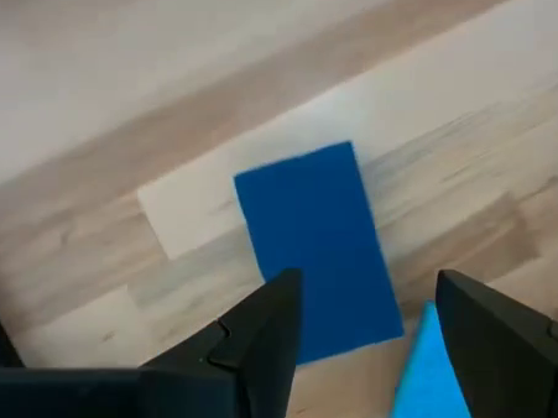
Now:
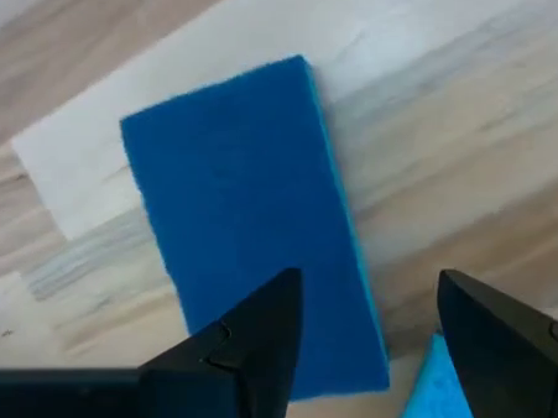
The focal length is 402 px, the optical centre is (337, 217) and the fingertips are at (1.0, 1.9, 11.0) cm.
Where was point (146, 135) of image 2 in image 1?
[253, 186]
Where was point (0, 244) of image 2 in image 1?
[114, 265]
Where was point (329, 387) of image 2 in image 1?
[354, 343]
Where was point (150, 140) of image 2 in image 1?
[255, 189]
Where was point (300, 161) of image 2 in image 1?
[348, 200]
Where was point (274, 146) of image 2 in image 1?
[333, 192]
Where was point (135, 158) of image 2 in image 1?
[244, 201]
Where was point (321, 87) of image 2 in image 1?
[354, 158]
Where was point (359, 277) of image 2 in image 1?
[383, 266]
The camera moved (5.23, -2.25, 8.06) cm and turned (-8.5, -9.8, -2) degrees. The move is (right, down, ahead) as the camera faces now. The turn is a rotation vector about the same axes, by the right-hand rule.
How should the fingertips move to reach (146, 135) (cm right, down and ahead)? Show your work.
In image 1: (253, 186)
Lens distortion: small
Without the rotation = (253, 186) rotated by (8.5, 9.8, 2) degrees = (324, 124)
Disparity in x = 324 − 146 = 178 px
Pixels from centre = 324 − 337 = -13 px
Depth = (focal length × move right − pixels from centre × move ahead) / disparity = (402 × 5.23 − (-13) × 8.06) / 178 = (2102.46 − (-104.78)) / 178 = 2207.24 / 178 = 12.4 cm
Right of the camera = (x − centre x) × depth / focal length = (146 − 337) × 12.4 / 402 = -5.9 cm
Down from the camera = (y − centre y) × depth / focal length = (135 − 217) × 12.4 / 402 = -2.5 cm
Offset = (right, down, depth) − fingertips = (-5.9, -2.5, 12.4) − (1.0, 1.9, 11.0) = (-6.9, -4.4, 1.4) cm
Would the fingertips close on that exact spot? no
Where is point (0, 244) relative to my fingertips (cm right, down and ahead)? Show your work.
In image 1: (114, 265)
Lens distortion: small
Without the rotation = (114, 265) rotated by (8.5, 9.8, 2) degrees = (197, 198)
Disparity in x = 197 − 0 = 197 px
Pixels from centre = 197 − 337 = -140 px
Depth = (focal length × move right − pixels from centre × move ahead) / disparity = (402 × 5.23 − (-140) × 8.06) / 197 = (2102.46 − (-1128.4)) / 197 = 3230.86 / 197 = 16.4 cm
Right of the camera ≈ -14.0 cm
Down from the camera ≈ 1.1 cm
Offset = (right, down, depth) − fingertips = (-14.0, 1.1, 16.4) − (1.0, 1.9, 11.0) = (-15.0, -0.8, 5.4) cm
Would the fingertips close on that exact spot? no
